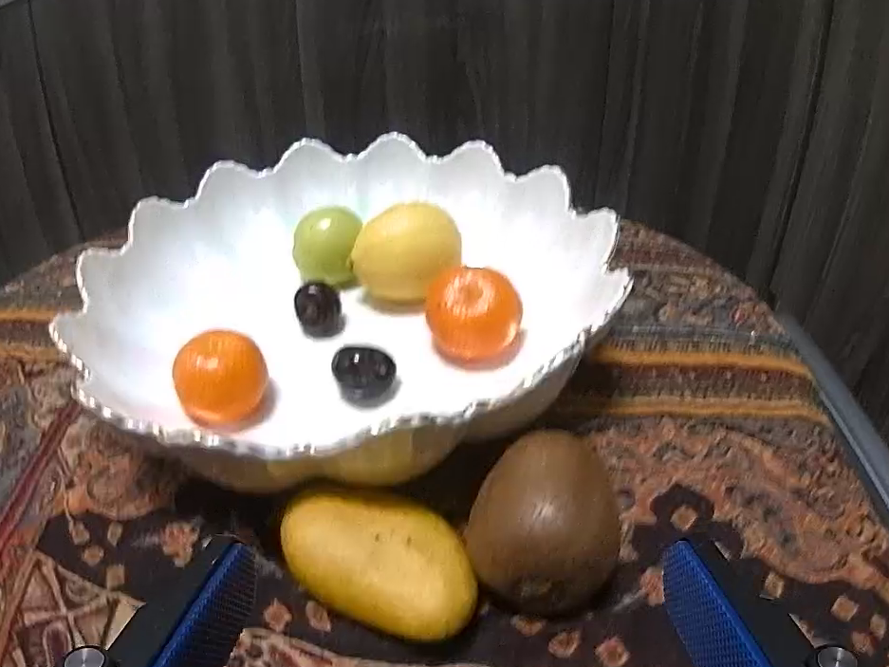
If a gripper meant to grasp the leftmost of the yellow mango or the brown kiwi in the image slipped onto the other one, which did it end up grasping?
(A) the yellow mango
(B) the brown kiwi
B
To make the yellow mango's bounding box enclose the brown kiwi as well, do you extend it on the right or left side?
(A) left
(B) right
B
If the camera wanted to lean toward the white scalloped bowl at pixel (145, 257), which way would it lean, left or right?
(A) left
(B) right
A
